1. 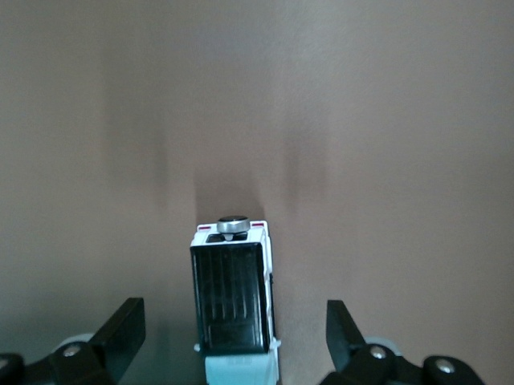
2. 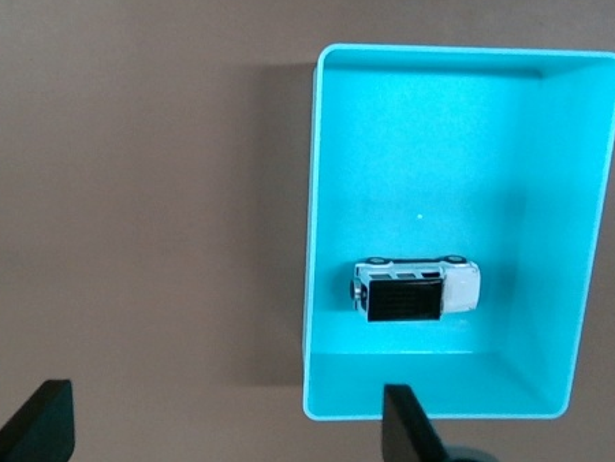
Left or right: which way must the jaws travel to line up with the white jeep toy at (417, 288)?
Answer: Right.
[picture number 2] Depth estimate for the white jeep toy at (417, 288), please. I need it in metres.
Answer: 0.494 meters.
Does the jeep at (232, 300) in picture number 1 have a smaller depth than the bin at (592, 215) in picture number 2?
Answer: Yes.
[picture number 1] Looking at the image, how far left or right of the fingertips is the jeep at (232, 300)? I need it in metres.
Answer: Left: 0.004 meters.
